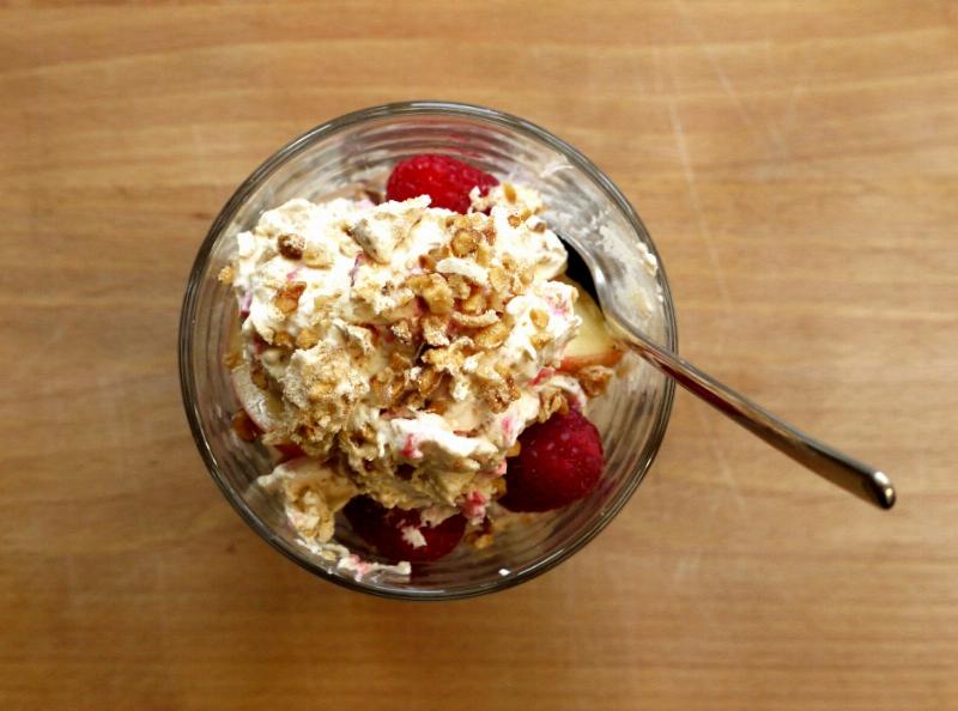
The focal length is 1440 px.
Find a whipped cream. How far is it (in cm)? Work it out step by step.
Pixel: (402, 347)
Edge pixels: (259, 480), (539, 218)
Apparent size = sqrt((539 - 259)**2 + (480 - 218)**2) = 383 px
True size ~ 7.0 cm
Depth = focal length * true size / apparent size = 1440 * 7.0 / 383 = 26.3 cm
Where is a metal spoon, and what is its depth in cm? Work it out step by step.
Pixel: (723, 395)
Edge pixels: (561, 237), (889, 508)
Apparent size = sqrt((889 - 561)**2 + (508 - 237)**2) = 425 px
True size ~ 7.4 cm
Depth = focal length * true size / apparent size = 1440 * 7.4 / 425 = 25.1 cm
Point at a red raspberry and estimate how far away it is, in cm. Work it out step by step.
Pixel: (394, 527)
Edge pixels: (346, 516), (458, 544)
Apparent size = sqrt((458 - 346)**2 + (544 - 516)**2) = 115 px
True size ~ 2.3 cm
Depth = focal length * true size / apparent size = 1440 * 2.3 / 115 = 28.8 cm
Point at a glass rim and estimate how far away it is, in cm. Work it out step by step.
Pixel: (328, 133)
Edge pixels: (299, 137), (558, 560)
Apparent size = sqrt((558 - 299)**2 + (560 - 137)**2) = 496 px
True size ~ 10.1 cm
Depth = focal length * true size / apparent size = 1440 * 10.1 / 496 = 29.3 cm
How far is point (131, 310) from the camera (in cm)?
31.7
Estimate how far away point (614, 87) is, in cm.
32.1
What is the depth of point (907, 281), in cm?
32.3
